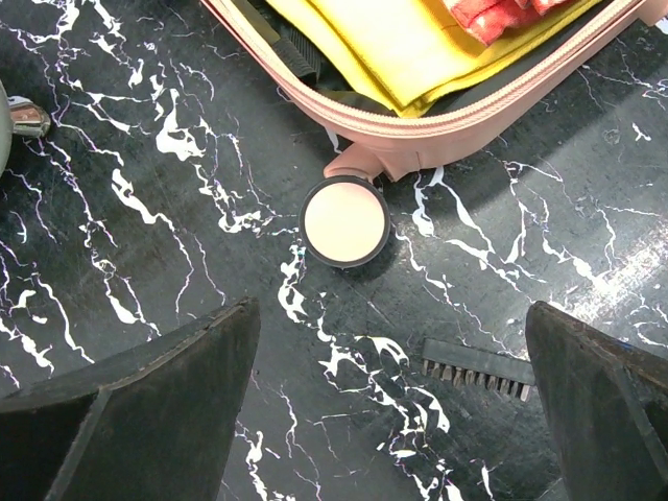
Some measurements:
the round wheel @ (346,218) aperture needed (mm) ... 51
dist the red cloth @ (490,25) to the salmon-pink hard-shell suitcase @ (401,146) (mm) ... 102
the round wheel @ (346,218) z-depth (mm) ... 262
